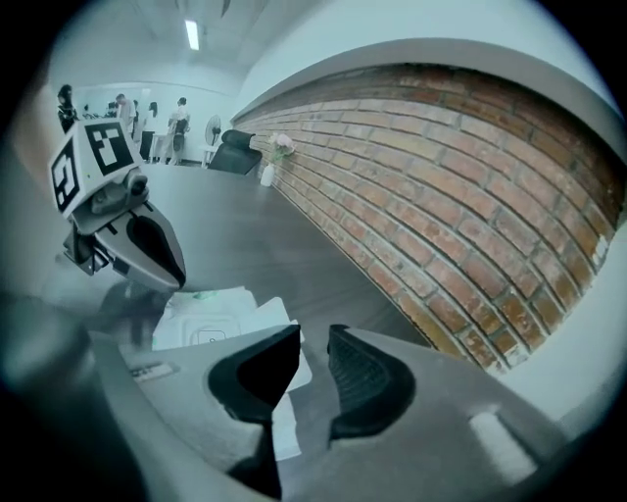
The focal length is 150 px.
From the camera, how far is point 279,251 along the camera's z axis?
1.182 feet

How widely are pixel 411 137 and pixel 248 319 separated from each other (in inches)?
21.51

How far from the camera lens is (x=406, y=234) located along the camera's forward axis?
35.2 centimetres

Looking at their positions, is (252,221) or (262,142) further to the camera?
(262,142)

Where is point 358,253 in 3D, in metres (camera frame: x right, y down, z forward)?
(0.137, 0.009, 0.466)

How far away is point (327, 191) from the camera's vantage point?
1.834 ft

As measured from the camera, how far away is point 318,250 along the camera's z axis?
44.3cm

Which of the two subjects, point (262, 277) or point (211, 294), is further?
point (262, 277)

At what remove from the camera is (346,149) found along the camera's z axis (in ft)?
1.57

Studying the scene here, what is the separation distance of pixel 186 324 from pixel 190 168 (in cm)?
93.7

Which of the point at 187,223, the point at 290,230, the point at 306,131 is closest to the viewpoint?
the point at 187,223

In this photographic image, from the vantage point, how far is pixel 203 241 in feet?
0.90

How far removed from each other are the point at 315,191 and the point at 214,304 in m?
0.57

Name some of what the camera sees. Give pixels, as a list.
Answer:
- raised lid (274,317)

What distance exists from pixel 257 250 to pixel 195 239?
0.14m

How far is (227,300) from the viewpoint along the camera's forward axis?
161 millimetres

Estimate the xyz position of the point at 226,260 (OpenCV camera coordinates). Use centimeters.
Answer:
(-17.6, 1.9, 26.4)

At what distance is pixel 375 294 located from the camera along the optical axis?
372 mm
